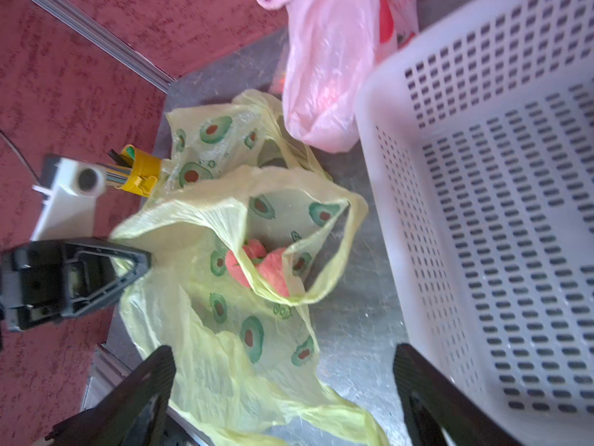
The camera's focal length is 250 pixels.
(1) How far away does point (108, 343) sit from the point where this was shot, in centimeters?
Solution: 60.1 centimeters.
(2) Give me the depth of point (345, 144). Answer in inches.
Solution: 12.3 inches.
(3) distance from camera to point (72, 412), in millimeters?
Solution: 600 millimeters.
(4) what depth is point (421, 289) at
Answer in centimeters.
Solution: 20.8 centimeters.
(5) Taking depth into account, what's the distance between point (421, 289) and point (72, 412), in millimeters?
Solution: 869 millimeters.
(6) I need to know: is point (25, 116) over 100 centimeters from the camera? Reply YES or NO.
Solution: NO.
